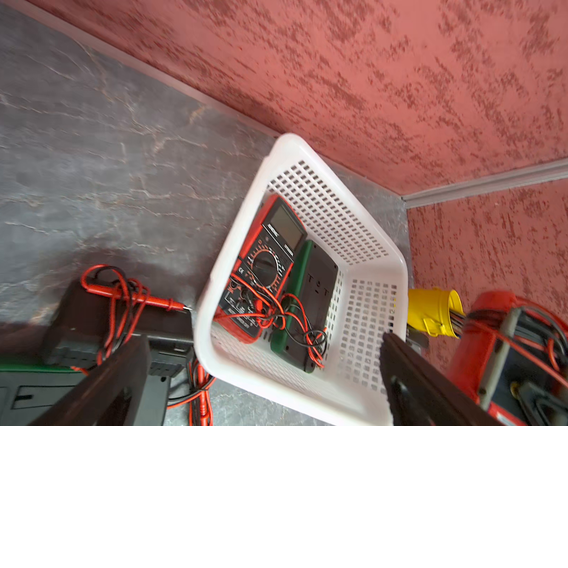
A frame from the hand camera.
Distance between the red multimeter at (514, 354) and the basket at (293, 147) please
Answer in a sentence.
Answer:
In the real scene, the red multimeter at (514, 354) and the basket at (293, 147) are separated by 11.5 inches, point to point.
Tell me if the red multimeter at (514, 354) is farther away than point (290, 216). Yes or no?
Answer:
No.
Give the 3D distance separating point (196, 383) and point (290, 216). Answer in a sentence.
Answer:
From point (196, 383) to point (290, 216) it is 9.3 inches.
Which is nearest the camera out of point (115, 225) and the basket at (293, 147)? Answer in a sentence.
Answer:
Of point (115, 225) and the basket at (293, 147), the camera is closer to point (115, 225).
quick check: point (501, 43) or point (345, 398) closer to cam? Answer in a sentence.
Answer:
In this photo, of point (501, 43) and point (345, 398), the one closer to the camera is point (501, 43).
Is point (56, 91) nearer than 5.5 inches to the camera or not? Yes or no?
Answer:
No.
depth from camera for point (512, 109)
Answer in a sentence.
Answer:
From where the picture was taken, point (512, 109) is about 16.5 inches away.
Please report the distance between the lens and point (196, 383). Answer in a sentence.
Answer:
Seen from the camera, point (196, 383) lies at a depth of 10.5 inches.
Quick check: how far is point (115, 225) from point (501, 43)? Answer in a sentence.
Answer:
The segment joining point (115, 225) and point (501, 43) has a length of 19.0 inches.
